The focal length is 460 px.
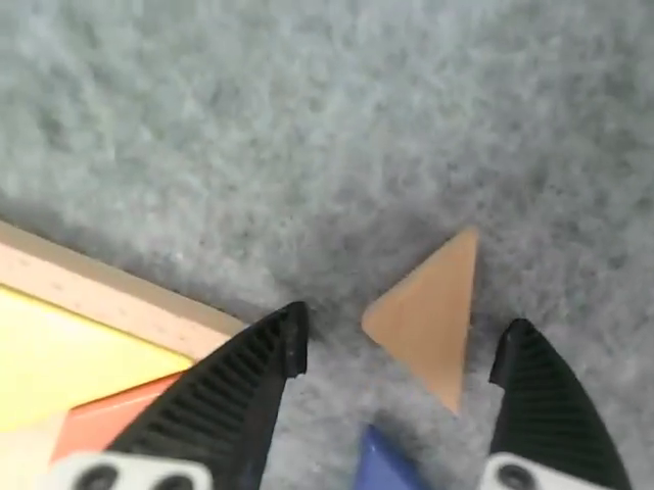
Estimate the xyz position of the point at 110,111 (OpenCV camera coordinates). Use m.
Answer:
(-0.049, -0.029, 0.100)

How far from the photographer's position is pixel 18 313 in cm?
10.7

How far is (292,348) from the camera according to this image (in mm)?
107

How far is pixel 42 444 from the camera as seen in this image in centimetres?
12.9

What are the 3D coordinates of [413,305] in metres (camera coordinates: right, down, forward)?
(0.018, 0.014, 0.106)

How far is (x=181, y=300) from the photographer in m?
0.112

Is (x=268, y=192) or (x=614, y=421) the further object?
(x=614, y=421)

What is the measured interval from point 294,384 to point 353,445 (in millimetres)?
25

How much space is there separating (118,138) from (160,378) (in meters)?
0.057

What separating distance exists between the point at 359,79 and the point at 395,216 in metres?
0.032

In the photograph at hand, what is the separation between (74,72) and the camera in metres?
0.098

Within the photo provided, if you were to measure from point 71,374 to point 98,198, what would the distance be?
0.043 metres

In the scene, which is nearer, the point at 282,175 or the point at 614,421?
the point at 282,175

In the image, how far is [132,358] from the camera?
4.31 inches

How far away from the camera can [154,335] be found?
0.108 metres

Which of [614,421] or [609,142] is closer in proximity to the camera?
[609,142]

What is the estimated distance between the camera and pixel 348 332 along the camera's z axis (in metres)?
0.118

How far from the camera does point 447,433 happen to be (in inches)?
5.03

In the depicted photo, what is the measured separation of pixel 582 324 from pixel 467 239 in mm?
40

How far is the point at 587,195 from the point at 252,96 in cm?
7.8

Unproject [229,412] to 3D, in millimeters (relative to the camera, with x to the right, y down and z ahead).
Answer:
(-20, 32, 88)
